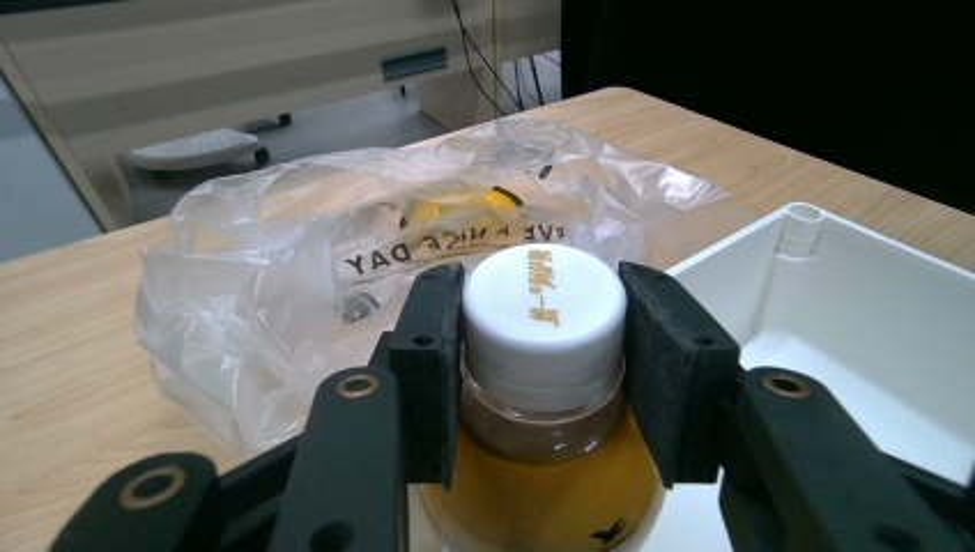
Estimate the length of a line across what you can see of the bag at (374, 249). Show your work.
Actual size ≈ 28.1 cm
Edge pixels: (152, 354), (602, 143)
Size in the image = √((602 − 152)² + (354 − 143)²) = 497 px
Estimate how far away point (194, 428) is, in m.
0.264
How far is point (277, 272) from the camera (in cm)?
23.9
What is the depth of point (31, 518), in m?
0.229
